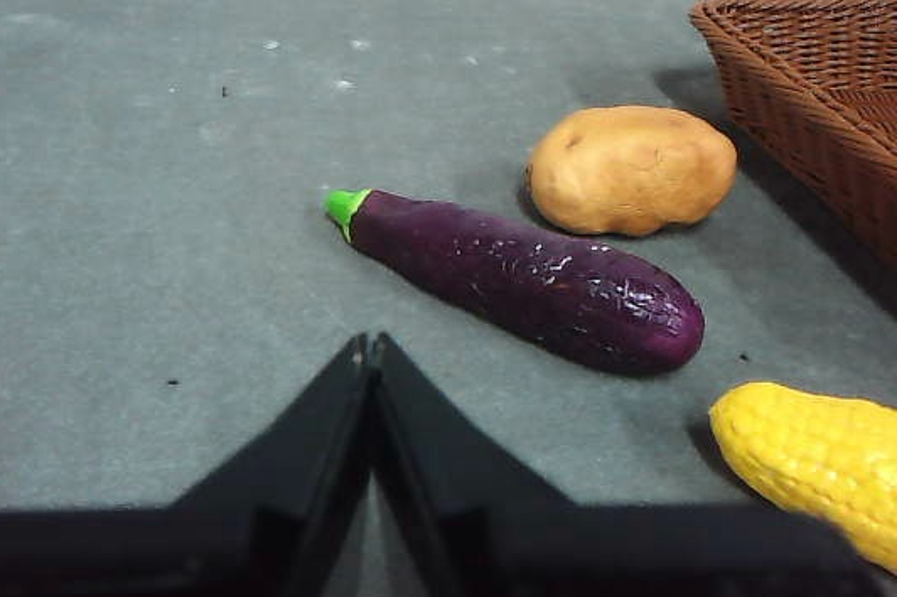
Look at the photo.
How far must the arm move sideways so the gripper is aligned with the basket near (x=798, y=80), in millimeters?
About 211 millimeters to the right.
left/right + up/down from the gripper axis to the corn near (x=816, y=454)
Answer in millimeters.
The sideways and vertical offset from the gripper's axis to the corn near (x=816, y=454) is 130 millimeters to the right and 75 millimeters down.
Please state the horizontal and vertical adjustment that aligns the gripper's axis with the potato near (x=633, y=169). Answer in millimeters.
The alignment correction needed for the potato near (x=633, y=169) in the end effector's frame is 118 millimeters to the right and 34 millimeters down.
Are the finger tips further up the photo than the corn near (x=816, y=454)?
Yes.
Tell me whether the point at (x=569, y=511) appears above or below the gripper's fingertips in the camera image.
The point at (x=569, y=511) appears below the gripper's fingertips in the camera image.
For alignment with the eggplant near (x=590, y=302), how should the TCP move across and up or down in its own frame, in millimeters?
You'd move 80 millimeters to the right and 59 millimeters down.
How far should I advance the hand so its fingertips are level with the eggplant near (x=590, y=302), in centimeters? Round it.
Looks like 13 centimeters.
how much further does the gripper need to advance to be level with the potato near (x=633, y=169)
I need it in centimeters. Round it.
21 centimeters ahead.
